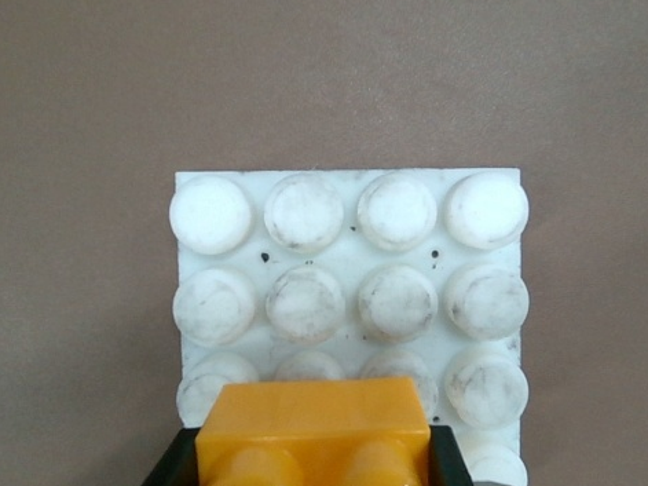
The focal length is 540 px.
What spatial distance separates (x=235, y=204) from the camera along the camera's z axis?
0.597ft

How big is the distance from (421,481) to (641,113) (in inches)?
6.35

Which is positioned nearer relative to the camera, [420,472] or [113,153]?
[420,472]

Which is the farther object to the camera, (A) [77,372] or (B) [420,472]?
(A) [77,372]

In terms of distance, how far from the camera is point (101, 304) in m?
0.205

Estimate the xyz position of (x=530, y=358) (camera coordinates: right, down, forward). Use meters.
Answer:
(0.080, 0.045, 0.203)

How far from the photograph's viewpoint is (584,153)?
0.200 m

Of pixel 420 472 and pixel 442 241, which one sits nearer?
pixel 420 472

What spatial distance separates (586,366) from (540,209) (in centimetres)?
6.4

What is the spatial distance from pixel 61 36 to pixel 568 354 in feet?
0.746

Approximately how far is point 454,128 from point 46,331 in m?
0.173

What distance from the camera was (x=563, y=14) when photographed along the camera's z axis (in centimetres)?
19.9

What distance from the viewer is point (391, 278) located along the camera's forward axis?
18.1 cm

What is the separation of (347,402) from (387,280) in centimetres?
4.6

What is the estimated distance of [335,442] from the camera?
138 millimetres

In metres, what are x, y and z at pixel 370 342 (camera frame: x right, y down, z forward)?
(0.017, 0.036, 0.193)

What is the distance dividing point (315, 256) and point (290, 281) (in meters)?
0.018

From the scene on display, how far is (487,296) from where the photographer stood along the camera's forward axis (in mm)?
179

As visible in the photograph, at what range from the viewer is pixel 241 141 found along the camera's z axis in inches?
7.97

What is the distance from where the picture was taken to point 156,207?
20.4 centimetres

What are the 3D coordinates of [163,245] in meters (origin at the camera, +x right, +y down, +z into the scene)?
(-0.060, 0.001, 0.204)
